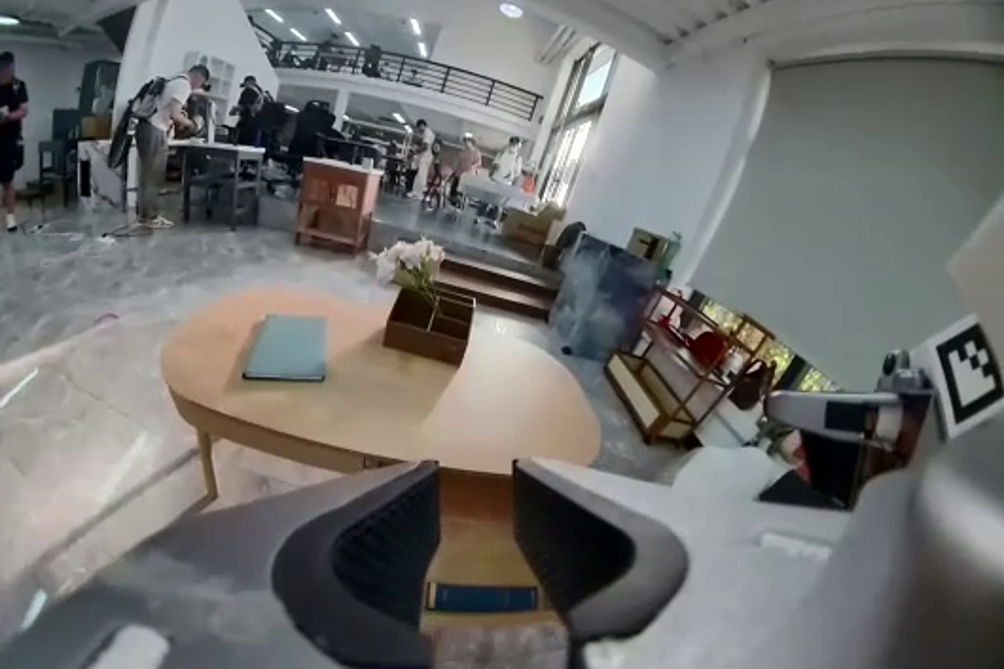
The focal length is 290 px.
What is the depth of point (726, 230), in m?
1.410
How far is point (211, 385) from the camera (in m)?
0.388
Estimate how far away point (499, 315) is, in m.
2.131
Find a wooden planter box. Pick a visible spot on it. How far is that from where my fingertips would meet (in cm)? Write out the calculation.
Where the fingertips would meet: pixel (490, 448), depth ≈ 11.0 cm
Wooden planter box: pixel (440, 338), depth ≈ 63.6 cm
Forward = object depth - fingertip depth = 63.6 - 11.0 = 52.6 cm
Right of the fingertips ≈ -7.6 cm
Down from the fingertips ≈ -0.6 cm
Straight-line distance = sqrt(forward^2 + right^2 + down^2) = sqrt(52.6^2 + (-7.6)^2 + (-0.6)^2) = 53.1 cm
